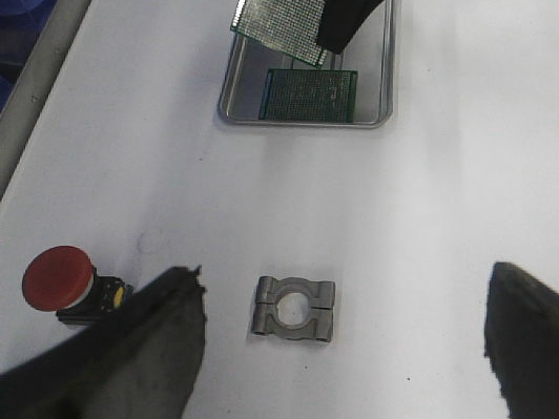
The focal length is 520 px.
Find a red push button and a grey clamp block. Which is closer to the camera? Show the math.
Red push button: pixel (59, 283), depth ≈ 27.8 cm
Grey clamp block: pixel (295, 308), depth ≈ 33.9 cm
Depths: 27.8 < 33.9
Closer: red push button
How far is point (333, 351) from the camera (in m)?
0.326
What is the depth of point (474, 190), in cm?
38.4
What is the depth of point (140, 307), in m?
0.092
